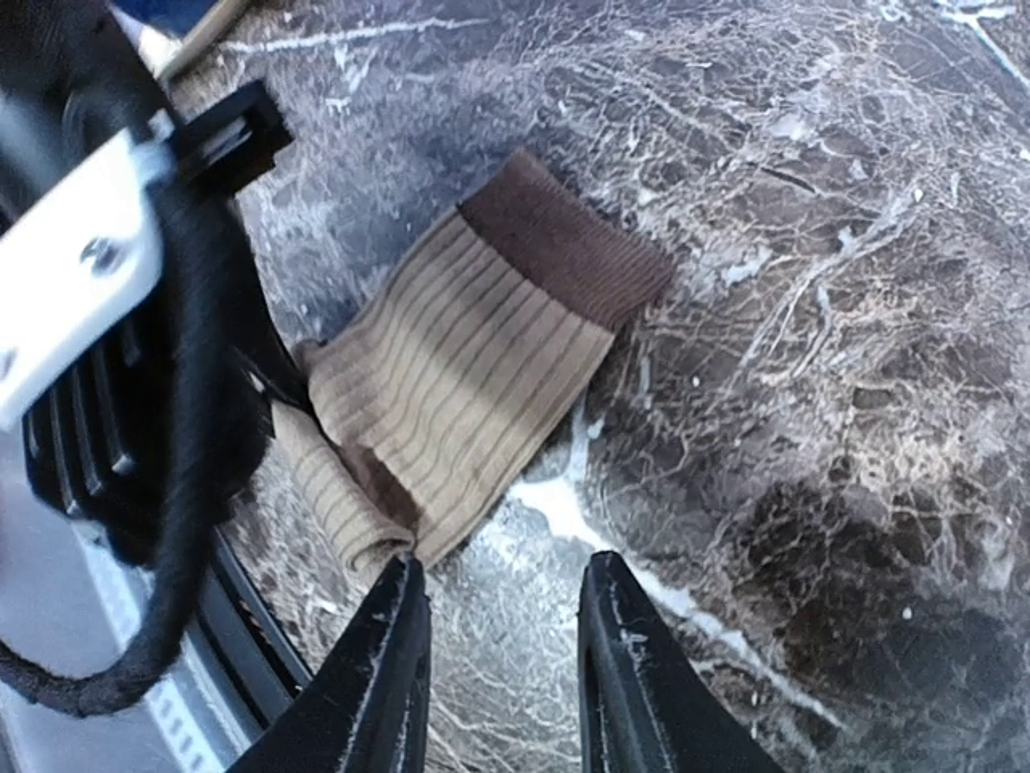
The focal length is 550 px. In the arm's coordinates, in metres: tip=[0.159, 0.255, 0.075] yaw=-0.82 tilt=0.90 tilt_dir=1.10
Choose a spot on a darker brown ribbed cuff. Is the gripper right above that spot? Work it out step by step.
Darker brown ribbed cuff: at (596, 269)
Spot straight below the gripper: (611, 552)
Error right in the picture ≈ -0.001 m
Error up in the picture ≈ 0.080 m
Picture right, in the arm's axes = (cos(yaw), sin(yaw)) = (cos(-0.82), sin(-0.82)) = (0.682, -0.731)
Picture up, in the arm's axes = (-sin(yaw), cos(yaw)) = (0.731, 0.682)
Move = error right × picture right + error up × picture up = -0.001 × (0.682, -0.731) + 0.080 × (0.731, 0.682) = (0.058, 0.055) m
Target = tip + move = (0.159, 0.255) + (0.058, 0.055) = (0.217, 0.310) m
Length of the move = √(0.058² + 0.055²) = 0.080 m
Lined up (within 0.02 m)? 0.080 ≥ 0.02, so no
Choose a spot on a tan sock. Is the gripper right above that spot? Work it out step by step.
Tan sock: at (438, 395)
Spot straight below the gripper: (611, 552)
Error right in the picture ≈ -0.048 m
Error up in the picture ≈ 0.045 m
Picture right, in the arm's axes = (cos(yaw), sin(yaw)) = (cos(-0.82), sin(-0.82)) = (0.682, -0.731)
Picture up, in the arm's axes = (-sin(yaw), cos(yaw)) = (0.731, 0.682)
Move = error right × picture right + error up × picture up = -0.048 × (0.682, -0.731) + 0.045 × (0.731, 0.682) = (0.000, 0.066) m
Target = tip + move = (0.159, 0.255) + (0.000, 0.066) = (0.159, 0.321) m
Length of the move = √(0.000² + 0.066²) = 0.066 m
Lined up (within 0.02 m)? 0.066 ≥ 0.02, so no
